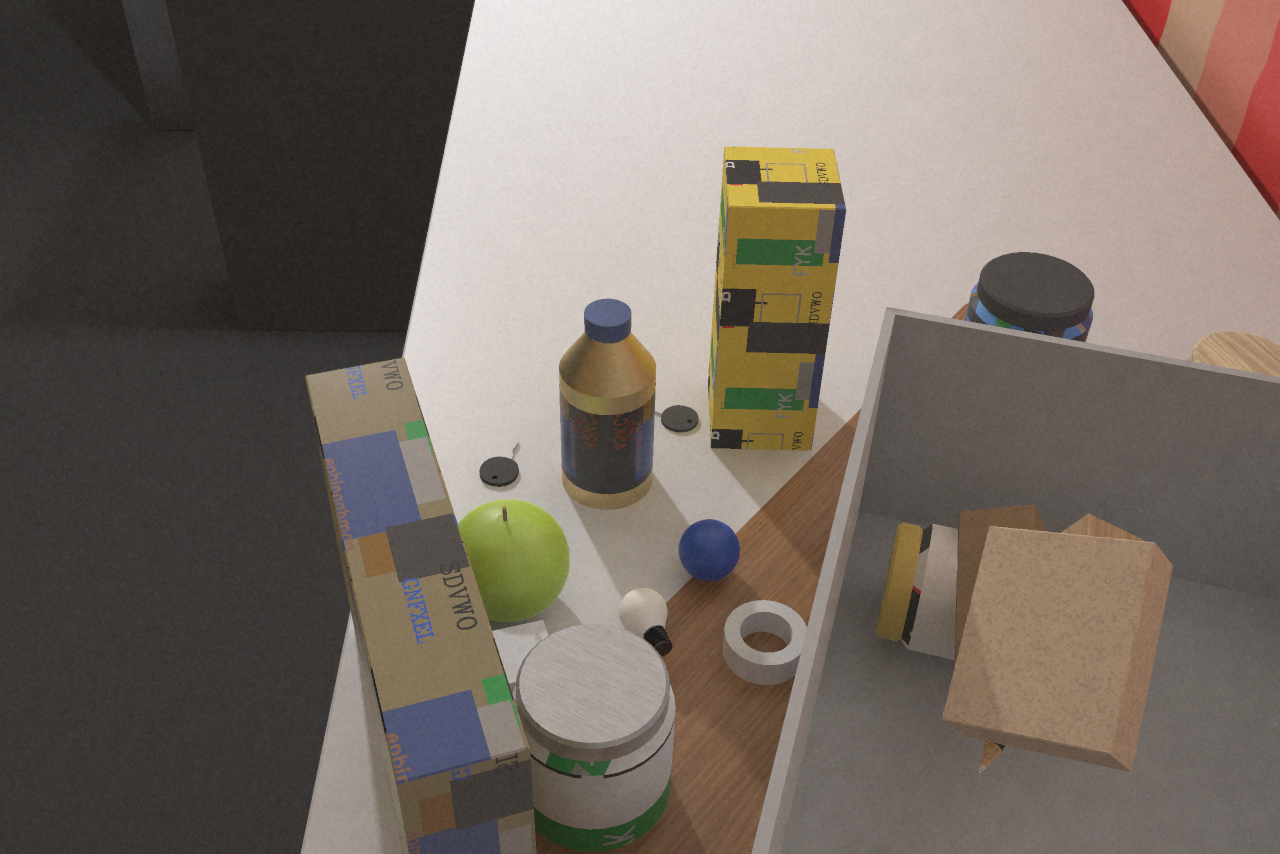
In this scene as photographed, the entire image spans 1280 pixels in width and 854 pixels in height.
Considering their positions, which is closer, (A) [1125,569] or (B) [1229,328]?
(A) [1125,569]

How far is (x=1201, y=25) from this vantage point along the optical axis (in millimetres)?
1412

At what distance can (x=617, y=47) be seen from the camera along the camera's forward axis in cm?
143.2

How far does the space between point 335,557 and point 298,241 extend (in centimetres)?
55.3

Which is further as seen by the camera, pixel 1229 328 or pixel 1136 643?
pixel 1229 328

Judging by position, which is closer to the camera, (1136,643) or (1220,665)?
(1136,643)

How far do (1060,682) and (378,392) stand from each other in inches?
14.39

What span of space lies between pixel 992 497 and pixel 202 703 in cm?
109.9

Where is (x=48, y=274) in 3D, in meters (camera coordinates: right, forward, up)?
(-1.034, 2.251, 0.267)

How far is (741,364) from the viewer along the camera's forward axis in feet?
2.895

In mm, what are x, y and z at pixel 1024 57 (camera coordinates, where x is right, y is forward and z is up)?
(428, 1433, 411)

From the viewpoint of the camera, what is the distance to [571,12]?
59.05 inches

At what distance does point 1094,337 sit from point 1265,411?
306 millimetres

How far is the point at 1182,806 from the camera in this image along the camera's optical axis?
71.4 cm

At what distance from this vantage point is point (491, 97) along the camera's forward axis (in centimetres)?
133.7

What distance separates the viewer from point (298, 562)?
175.2cm

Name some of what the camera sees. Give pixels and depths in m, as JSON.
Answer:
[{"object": "key", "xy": [501, 467], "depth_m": 0.910}, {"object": "jar", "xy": [596, 735], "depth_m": 0.631}]

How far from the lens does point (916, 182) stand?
1.224 m
